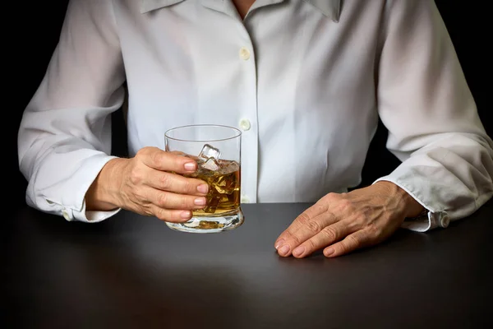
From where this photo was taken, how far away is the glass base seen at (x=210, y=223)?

44.4 inches.

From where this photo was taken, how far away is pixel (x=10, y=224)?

48.3 inches.

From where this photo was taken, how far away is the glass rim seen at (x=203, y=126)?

44.3 inches.

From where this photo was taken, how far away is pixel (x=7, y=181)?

61.0 inches.

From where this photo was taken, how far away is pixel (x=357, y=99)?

55.2 inches.

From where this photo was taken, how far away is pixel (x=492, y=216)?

48.8 inches.

